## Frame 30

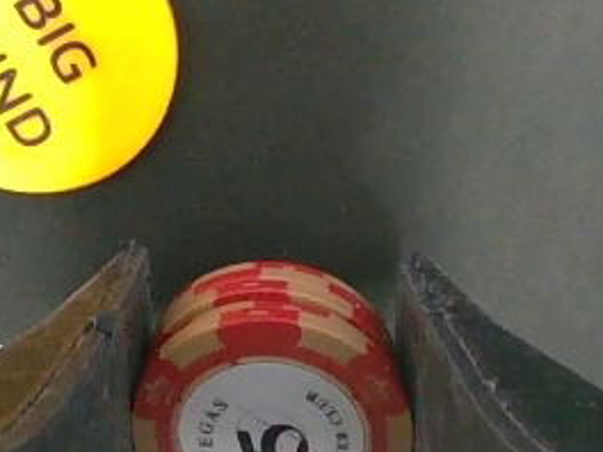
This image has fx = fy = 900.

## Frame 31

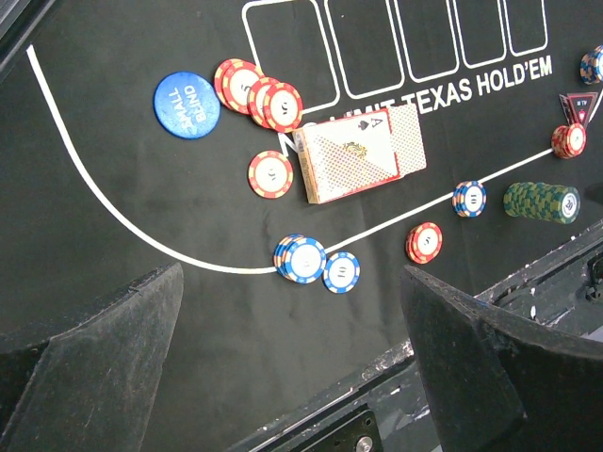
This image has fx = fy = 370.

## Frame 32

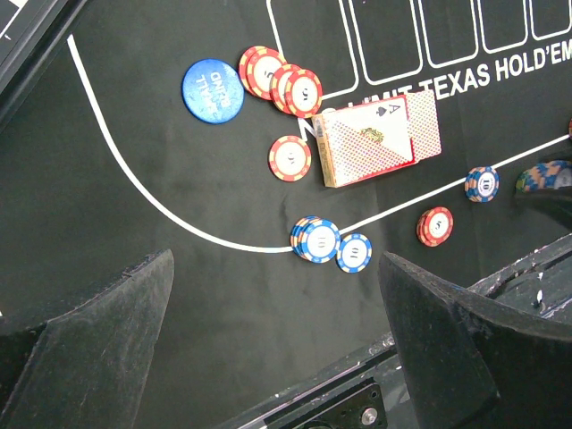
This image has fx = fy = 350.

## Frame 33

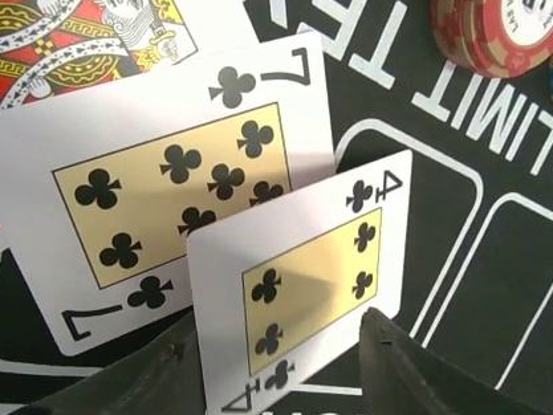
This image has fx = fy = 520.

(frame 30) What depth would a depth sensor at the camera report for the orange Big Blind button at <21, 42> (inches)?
5.5 inches.
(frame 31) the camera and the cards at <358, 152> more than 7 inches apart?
Yes.
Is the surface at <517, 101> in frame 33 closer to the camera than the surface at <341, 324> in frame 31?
Yes.
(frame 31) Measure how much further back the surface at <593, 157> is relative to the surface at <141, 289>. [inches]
16.0 inches.
